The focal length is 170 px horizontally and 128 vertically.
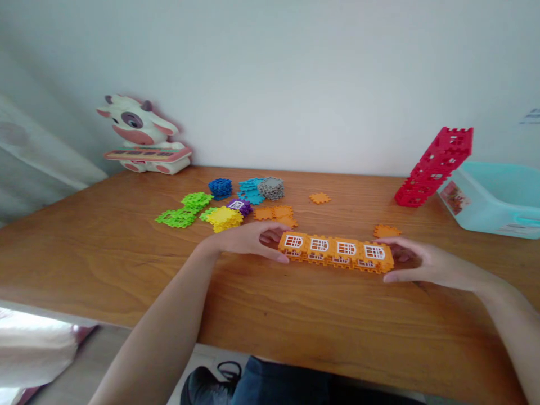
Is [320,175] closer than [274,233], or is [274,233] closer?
[274,233]

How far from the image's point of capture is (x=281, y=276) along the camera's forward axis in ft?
1.08

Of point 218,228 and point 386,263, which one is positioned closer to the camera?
point 386,263

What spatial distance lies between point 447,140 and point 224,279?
0.57 metres

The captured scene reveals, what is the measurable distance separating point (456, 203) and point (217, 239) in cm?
55.4

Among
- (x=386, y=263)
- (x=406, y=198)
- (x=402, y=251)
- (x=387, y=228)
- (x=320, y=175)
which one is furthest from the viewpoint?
(x=320, y=175)

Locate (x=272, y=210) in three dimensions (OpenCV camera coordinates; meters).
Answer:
(0.008, 0.030, 0.474)

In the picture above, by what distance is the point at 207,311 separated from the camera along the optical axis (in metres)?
0.29

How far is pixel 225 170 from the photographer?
716mm

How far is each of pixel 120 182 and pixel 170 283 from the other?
0.64 meters

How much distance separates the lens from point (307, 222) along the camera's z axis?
0.43 meters

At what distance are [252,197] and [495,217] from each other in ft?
1.83

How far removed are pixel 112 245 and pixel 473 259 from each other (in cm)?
75.1

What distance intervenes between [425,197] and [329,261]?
33.3 centimetres

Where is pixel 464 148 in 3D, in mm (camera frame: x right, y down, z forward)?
(381, -139, 300)

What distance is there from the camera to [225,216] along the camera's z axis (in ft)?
1.27

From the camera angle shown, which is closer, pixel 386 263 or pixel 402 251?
pixel 386 263

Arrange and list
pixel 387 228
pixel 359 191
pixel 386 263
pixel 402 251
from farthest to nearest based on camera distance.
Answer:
1. pixel 359 191
2. pixel 387 228
3. pixel 402 251
4. pixel 386 263

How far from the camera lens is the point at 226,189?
0.54 metres

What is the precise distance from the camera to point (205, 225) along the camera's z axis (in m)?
0.46

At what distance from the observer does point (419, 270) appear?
244mm

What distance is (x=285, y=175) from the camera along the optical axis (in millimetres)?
647

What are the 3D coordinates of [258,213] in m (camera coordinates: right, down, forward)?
(-0.028, 0.039, 0.471)
